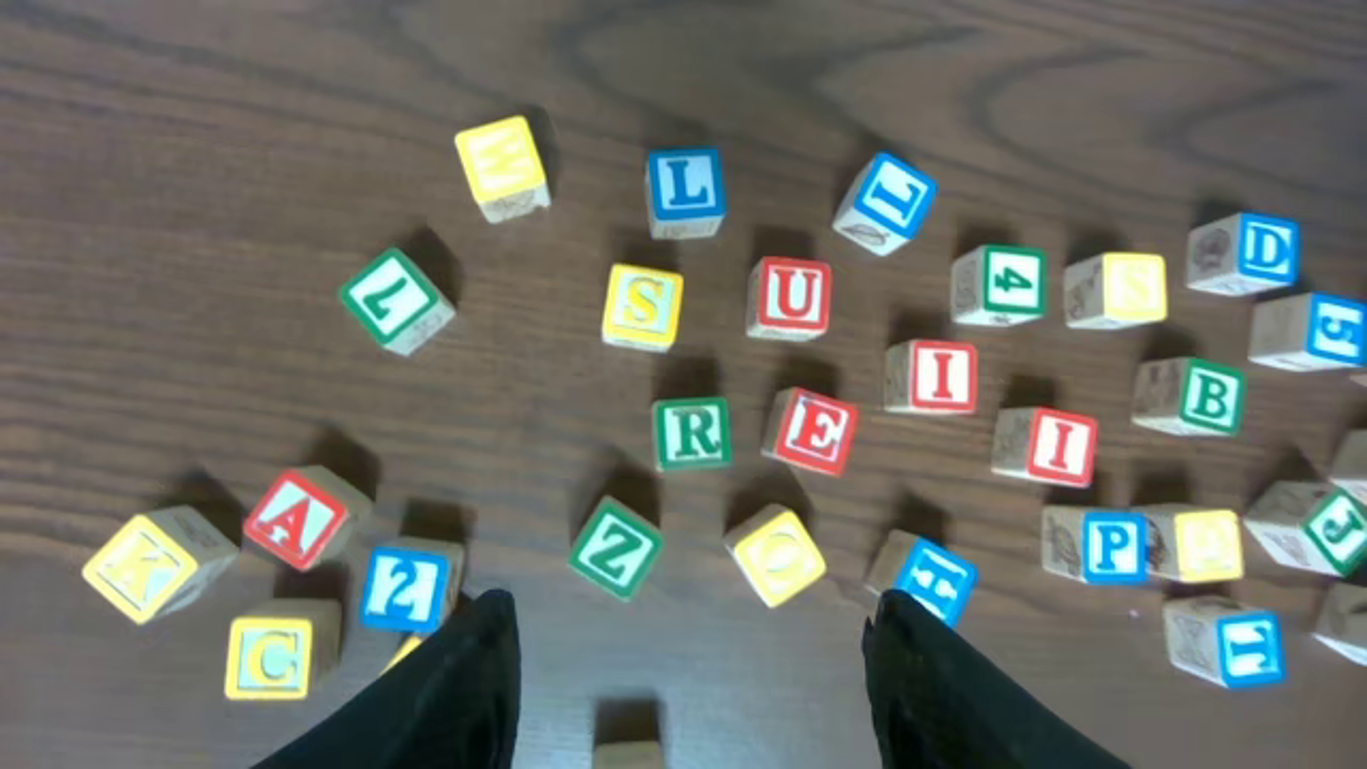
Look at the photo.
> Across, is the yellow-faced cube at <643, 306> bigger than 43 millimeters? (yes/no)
no
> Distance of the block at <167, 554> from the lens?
approx. 259 millimeters
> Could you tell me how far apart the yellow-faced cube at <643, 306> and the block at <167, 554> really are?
approx. 204 millimeters
